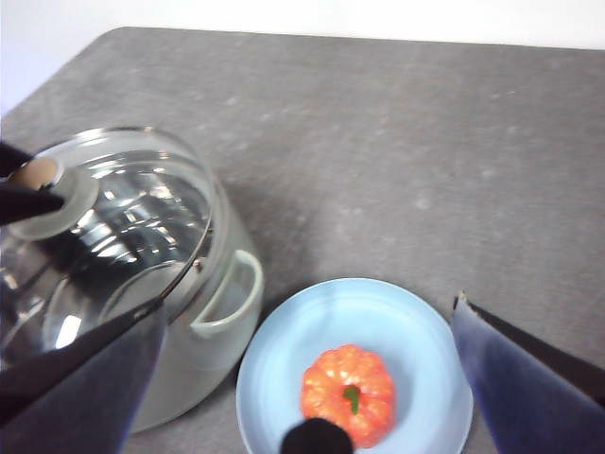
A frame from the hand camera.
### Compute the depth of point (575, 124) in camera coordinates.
approx. 532 millimetres

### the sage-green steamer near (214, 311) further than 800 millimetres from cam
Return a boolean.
false

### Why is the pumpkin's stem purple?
It isn't purple; it's green.

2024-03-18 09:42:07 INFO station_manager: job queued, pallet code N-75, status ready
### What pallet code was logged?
The logged pallet code is N-75.

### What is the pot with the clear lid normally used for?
Cooking food

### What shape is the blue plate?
Round

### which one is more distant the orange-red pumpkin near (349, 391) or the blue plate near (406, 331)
the blue plate

